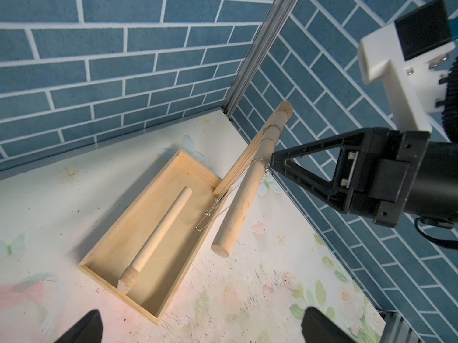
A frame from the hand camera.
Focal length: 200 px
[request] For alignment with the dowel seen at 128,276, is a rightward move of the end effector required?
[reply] Nope
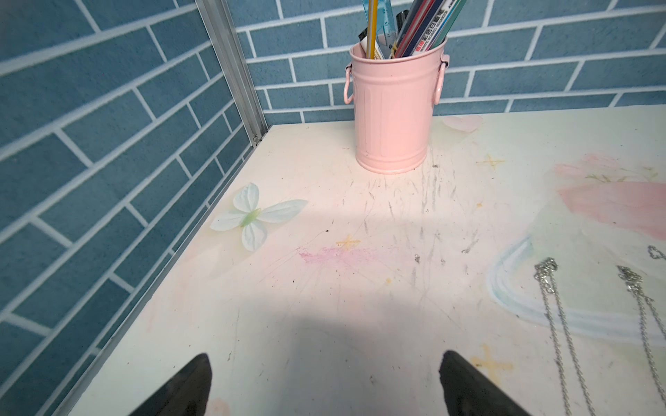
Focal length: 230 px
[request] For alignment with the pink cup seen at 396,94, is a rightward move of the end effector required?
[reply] Yep
